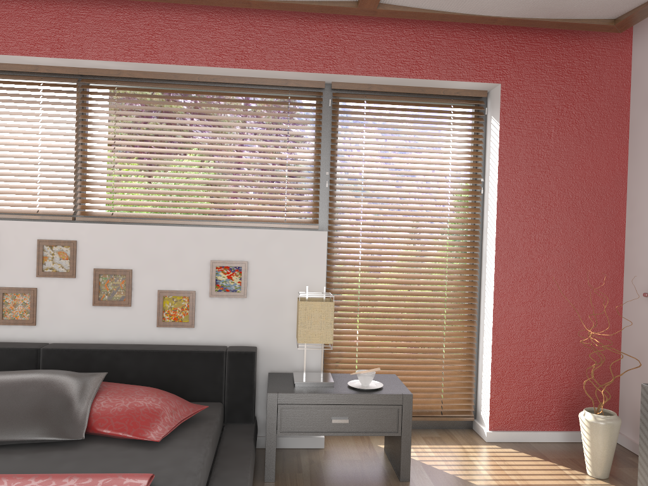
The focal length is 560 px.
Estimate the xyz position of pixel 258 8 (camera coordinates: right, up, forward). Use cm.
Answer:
(-35, 124, 296)

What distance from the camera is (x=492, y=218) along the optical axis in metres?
3.36

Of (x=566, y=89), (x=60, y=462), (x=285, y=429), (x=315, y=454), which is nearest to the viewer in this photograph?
(x=60, y=462)

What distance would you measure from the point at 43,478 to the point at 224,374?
45.7 inches

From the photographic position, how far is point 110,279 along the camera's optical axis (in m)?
3.01

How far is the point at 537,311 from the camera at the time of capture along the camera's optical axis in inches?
131

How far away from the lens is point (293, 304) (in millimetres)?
3096

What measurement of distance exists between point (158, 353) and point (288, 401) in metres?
0.73

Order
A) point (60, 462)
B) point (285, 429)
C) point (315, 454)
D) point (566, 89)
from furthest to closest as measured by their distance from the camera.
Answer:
point (566, 89), point (315, 454), point (285, 429), point (60, 462)

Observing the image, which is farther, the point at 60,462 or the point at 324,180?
the point at 324,180

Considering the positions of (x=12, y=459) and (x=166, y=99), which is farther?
(x=166, y=99)

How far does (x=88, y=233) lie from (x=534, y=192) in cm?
253

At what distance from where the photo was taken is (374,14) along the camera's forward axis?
298 centimetres

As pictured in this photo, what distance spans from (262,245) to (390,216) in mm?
842

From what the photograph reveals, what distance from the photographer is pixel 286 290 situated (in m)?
3.09

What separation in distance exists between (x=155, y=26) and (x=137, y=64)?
229 mm

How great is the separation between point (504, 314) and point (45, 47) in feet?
9.81

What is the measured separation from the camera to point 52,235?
2.99m

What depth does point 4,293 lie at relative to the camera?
2965 mm

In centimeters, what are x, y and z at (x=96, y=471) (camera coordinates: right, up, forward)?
(-80, -81, 198)

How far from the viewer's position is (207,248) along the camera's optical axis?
10.0 ft

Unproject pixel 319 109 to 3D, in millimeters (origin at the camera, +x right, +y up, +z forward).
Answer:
(-29, 805, 3390)

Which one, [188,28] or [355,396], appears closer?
[355,396]
